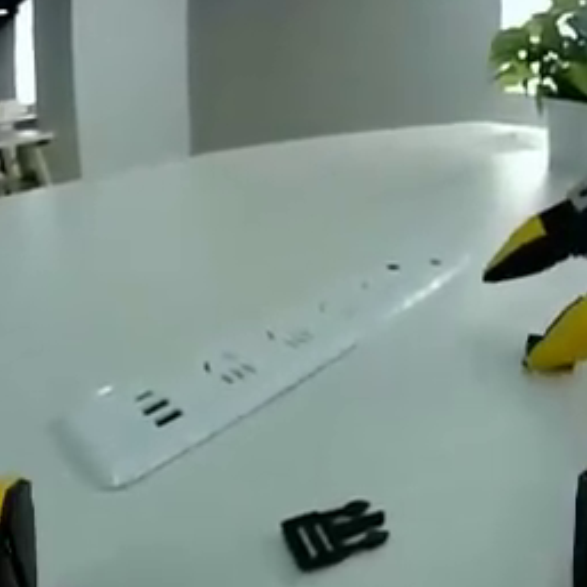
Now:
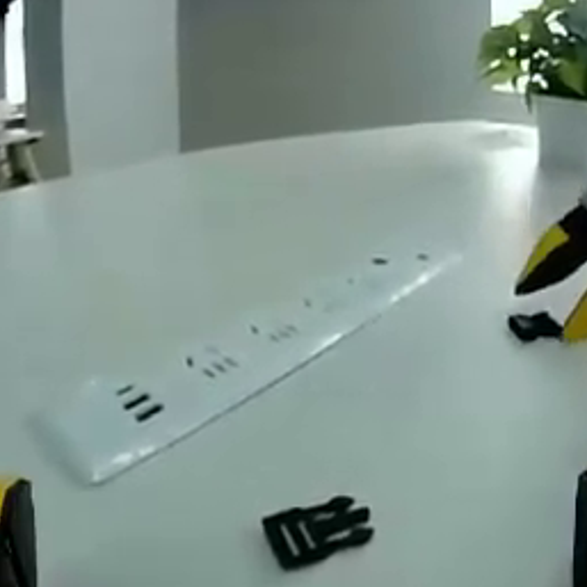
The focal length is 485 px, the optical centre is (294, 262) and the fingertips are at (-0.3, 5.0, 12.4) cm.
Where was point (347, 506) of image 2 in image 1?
[363, 509]
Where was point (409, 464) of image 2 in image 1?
[423, 468]
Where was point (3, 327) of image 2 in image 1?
[17, 332]
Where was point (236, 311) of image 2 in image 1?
[250, 316]
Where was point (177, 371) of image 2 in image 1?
[195, 376]
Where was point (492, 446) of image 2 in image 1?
[503, 454]
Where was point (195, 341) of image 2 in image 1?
[212, 347]
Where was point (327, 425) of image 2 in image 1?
[343, 430]
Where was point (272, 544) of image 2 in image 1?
[291, 547]
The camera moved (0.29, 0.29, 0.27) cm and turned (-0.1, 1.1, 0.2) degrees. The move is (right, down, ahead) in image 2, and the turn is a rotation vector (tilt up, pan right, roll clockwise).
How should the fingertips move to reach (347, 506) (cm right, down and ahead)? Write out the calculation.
Match in image 1: (363, 509)
Lens distortion: too large to triangulate
Depth by eye ≈ 14.5 cm
Right of the camera ≈ 1.8 cm
Down from the camera ≈ 8.1 cm
Offset = (right, down, depth) − fingertips = (1.8, 8.1, 14.5) − (-0.3, 5.0, 12.4) = (2.1, 3.1, 2.1) cm
Between the fingers? no
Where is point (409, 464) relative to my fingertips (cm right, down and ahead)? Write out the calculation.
Match in image 1: (423, 468)
Lens distortion: too large to triangulate
Depth by eye ≈ 16.5 cm
Right of the camera ≈ 4.3 cm
Down from the camera ≈ 7.5 cm
Offset = (right, down, depth) − fingertips = (4.3, 7.5, 16.5) − (-0.3, 5.0, 12.4) = (4.6, 2.5, 4.1) cm
Between the fingers? no
